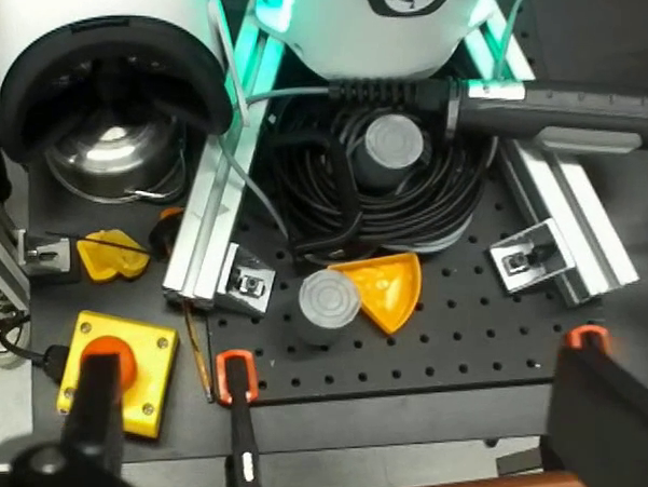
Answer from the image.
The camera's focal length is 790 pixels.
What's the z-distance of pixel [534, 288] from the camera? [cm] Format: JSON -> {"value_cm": 64}
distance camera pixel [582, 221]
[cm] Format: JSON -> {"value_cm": 63}
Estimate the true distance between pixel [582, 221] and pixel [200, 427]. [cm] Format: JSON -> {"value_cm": 32}
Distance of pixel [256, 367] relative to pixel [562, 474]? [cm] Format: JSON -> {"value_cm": 23}
